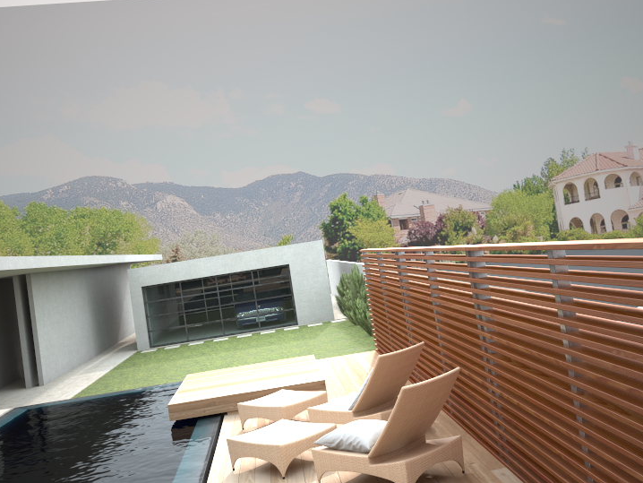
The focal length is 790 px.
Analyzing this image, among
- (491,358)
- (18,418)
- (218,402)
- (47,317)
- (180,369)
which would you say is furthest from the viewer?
(47,317)

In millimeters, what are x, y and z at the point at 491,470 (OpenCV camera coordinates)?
(1316, 1775, 6374)

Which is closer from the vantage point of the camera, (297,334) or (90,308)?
(297,334)

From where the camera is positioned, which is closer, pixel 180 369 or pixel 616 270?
pixel 180 369

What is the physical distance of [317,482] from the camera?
6.73 m

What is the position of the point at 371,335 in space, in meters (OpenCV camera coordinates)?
(1.31, 2.47, 21.30)

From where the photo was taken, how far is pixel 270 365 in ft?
40.1

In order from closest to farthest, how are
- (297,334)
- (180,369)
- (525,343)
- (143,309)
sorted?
(525,343) < (180,369) < (297,334) < (143,309)

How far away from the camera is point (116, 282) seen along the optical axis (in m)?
32.8

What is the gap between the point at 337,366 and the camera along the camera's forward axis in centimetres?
1265

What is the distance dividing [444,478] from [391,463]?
0.59 metres

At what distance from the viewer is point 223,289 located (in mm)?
27444

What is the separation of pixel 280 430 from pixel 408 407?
6.41 ft

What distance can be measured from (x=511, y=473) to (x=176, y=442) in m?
4.19

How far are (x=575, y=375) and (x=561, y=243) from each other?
2.58ft

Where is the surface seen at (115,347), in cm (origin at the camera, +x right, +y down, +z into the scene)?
(-766, 392, 2956)

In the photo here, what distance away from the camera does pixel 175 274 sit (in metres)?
27.2

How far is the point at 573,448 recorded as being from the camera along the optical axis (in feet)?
15.7

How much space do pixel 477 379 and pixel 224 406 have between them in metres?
4.22

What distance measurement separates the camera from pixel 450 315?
7.92 m

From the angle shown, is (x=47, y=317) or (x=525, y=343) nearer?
(x=525, y=343)

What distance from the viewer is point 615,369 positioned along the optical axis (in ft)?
13.1

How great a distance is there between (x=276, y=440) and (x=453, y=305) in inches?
78.8
